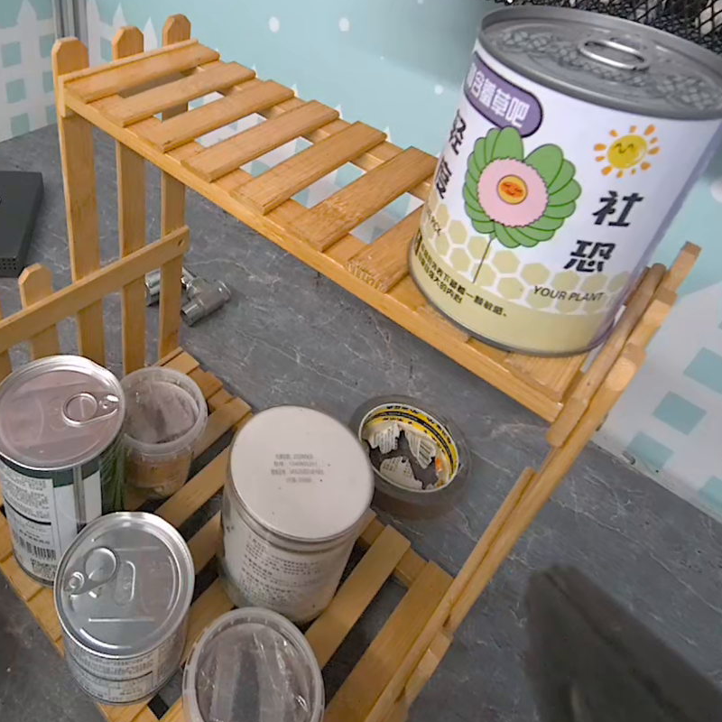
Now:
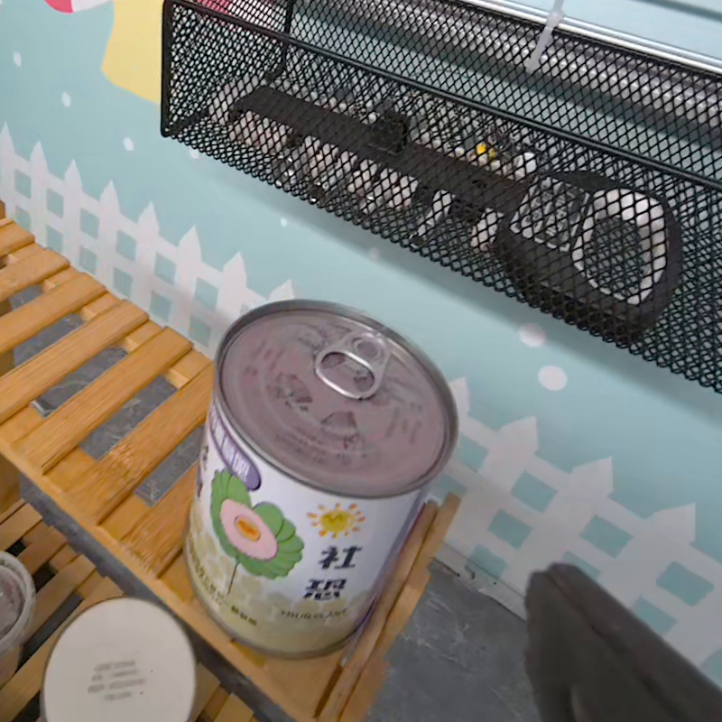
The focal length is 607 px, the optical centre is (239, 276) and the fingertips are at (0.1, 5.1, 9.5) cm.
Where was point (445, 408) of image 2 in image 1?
out of view
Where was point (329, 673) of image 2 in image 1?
[571, 373]
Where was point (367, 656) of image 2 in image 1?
[611, 362]
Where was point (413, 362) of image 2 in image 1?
[681, 56]
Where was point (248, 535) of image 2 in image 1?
[512, 198]
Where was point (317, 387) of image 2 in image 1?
[586, 59]
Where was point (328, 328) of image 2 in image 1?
[583, 31]
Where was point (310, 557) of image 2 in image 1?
[584, 207]
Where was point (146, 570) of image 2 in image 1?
[374, 286]
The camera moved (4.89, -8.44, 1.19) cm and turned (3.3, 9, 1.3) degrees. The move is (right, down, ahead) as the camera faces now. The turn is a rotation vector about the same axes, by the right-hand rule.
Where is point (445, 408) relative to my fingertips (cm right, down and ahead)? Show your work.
Match in image 1: out of view, so can't triangulate
Depth ≈ 19.1 cm
Right of the camera ≈ 6.5 cm
Down from the camera ≈ 3.9 cm
From the fingertips = (right, down, depth) − fingertips = (6.5, 3.9, 19.1) − (0.1, 5.1, 9.5) = (6.4, -1.2, 9.6) cm
Would the fingertips close on that exact spot? no
